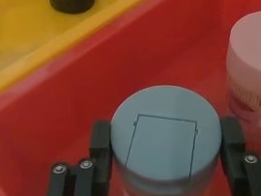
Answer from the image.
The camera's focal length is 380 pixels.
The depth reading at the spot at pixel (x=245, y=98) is 21.0 centimetres.
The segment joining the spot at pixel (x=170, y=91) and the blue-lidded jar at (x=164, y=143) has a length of 2.5 centimetres.
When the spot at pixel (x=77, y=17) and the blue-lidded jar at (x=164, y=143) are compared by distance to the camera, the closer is the blue-lidded jar at (x=164, y=143).
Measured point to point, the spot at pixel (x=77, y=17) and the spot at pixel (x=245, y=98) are 19.6 centimetres apart.
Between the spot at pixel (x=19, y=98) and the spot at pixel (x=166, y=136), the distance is 8.9 centimetres.
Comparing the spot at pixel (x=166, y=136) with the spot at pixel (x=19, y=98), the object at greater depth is the spot at pixel (x=19, y=98).
